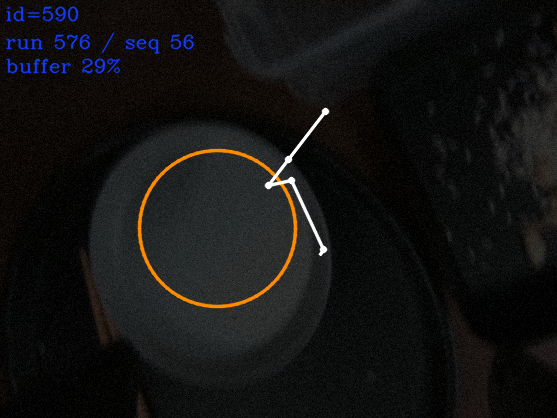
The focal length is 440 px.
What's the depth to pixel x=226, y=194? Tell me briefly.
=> I'd estimate 0.326m.
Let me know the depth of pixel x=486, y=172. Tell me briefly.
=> Approximately 0.272m.
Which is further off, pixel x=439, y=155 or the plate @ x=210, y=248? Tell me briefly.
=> The plate @ x=210, y=248 is further away.
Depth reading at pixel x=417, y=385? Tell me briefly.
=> About 0.294m from the camera.
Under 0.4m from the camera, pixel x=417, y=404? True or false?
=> True.
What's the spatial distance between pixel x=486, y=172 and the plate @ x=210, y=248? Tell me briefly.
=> ~0.200m
